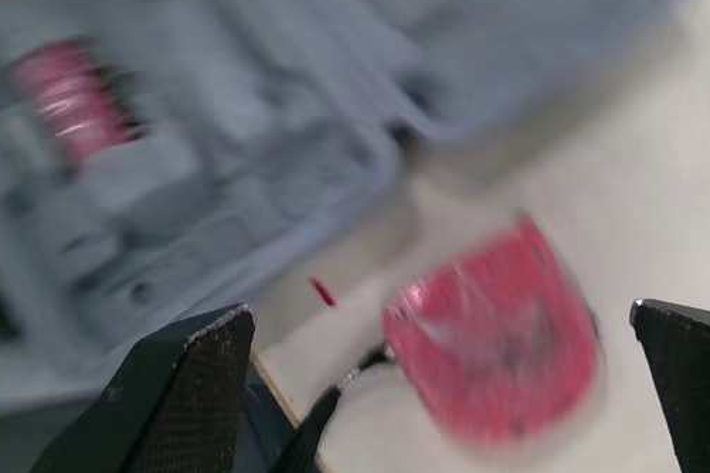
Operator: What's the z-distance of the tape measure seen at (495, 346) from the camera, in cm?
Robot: 16.3cm
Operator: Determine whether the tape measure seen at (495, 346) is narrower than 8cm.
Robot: yes
